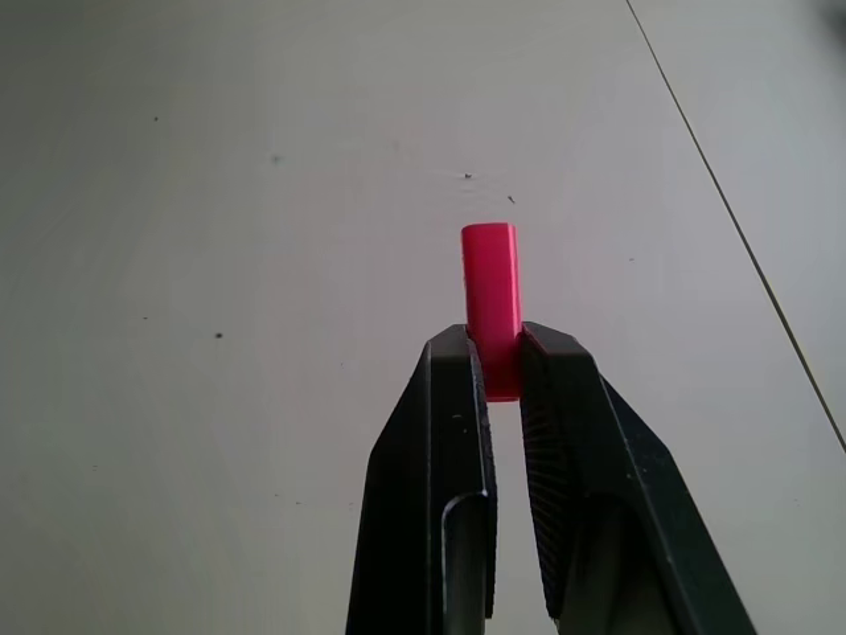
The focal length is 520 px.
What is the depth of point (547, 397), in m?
0.073
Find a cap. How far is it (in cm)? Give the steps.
Location: (491, 286)
Opposite edges: (488, 224), (500, 401)
Size in the image = √((500 - 488)² + (401 - 224)²) = 177 px
Physical size ≈ 3.3 cm
Depth = focal length × physical size / size in the image = 520 × 3.3 / 177 = 9.7 cm
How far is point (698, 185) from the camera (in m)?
0.242
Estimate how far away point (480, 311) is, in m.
0.095
